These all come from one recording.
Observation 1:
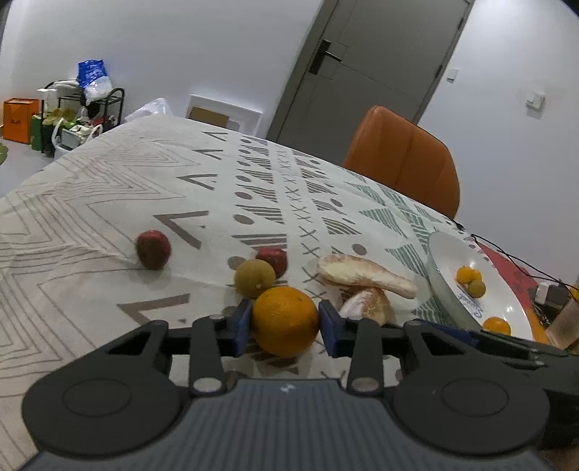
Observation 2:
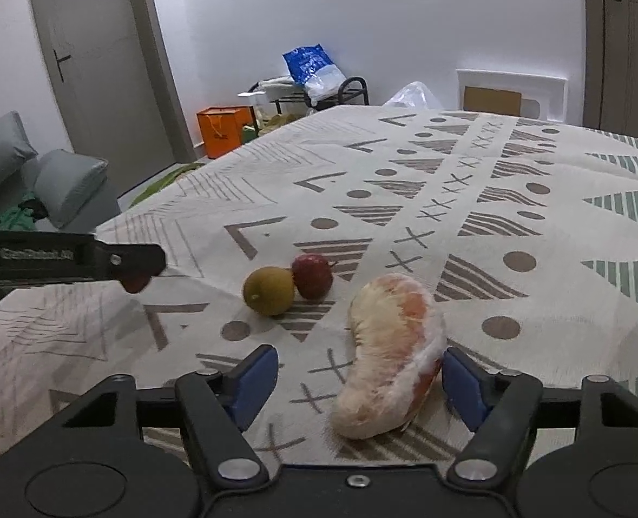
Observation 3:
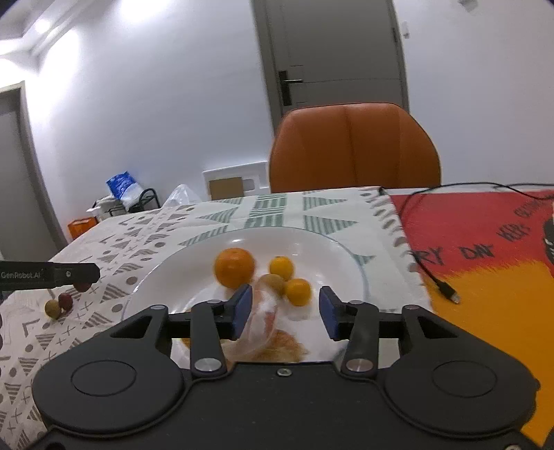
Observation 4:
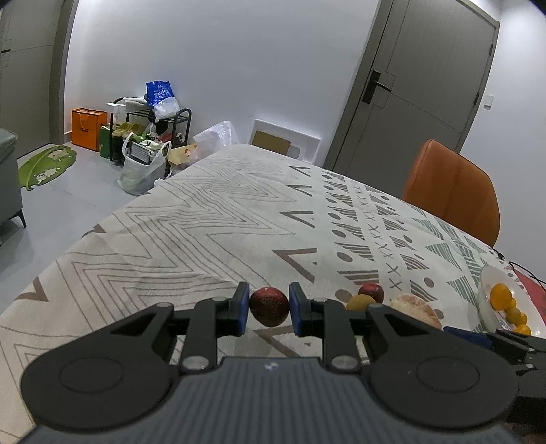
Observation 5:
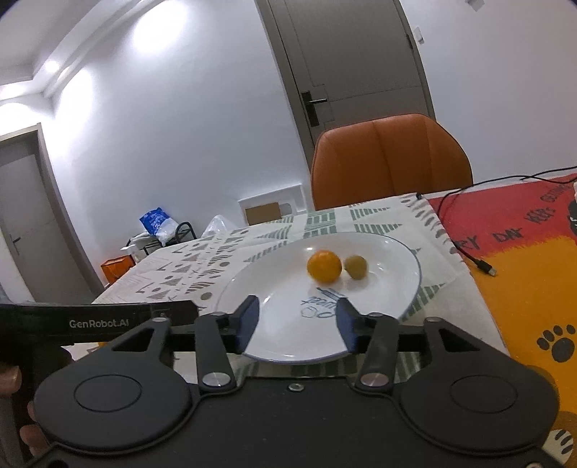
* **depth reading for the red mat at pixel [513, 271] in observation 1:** 549 millimetres
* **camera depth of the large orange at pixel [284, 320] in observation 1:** 126 millimetres
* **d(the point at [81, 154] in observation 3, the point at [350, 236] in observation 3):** 2548 millimetres
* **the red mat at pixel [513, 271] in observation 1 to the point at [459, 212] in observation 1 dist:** 650 millimetres
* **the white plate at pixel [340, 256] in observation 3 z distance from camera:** 225 millimetres
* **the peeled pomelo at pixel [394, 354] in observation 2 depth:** 150 millimetres
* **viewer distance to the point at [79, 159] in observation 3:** 1799 millimetres
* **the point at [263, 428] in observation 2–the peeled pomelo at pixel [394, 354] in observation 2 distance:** 64 millimetres
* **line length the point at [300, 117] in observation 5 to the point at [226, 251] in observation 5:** 1355 millimetres
